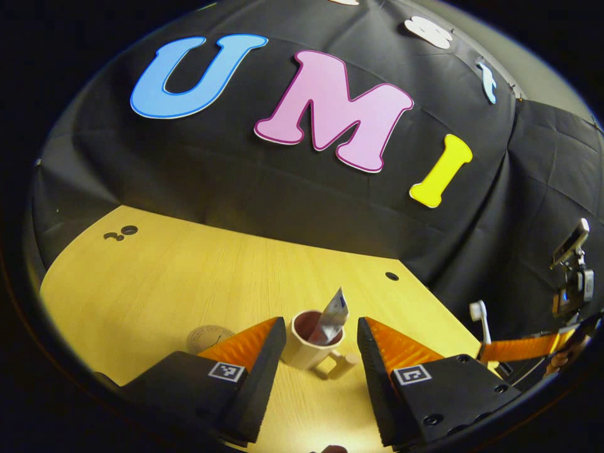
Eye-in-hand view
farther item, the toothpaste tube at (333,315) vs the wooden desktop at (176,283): the wooden desktop
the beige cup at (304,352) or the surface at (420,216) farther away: the surface at (420,216)
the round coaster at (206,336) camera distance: 0.252 m
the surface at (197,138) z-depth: 0.404 m
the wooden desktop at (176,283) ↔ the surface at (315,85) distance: 0.584 m
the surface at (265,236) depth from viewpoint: 0.604 m
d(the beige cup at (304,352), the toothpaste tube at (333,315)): 0.074 m
